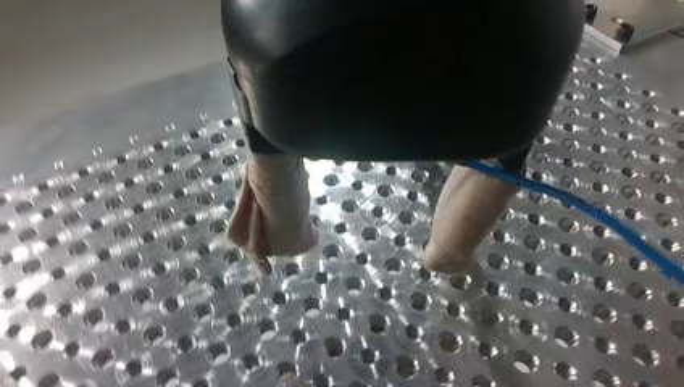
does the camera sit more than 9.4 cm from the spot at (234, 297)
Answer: Yes.
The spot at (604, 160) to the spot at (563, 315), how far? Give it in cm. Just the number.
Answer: 9.7
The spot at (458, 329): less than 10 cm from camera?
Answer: No.
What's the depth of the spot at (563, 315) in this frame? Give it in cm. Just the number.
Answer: 19.5
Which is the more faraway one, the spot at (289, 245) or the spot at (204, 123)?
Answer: spot at (204, 123)
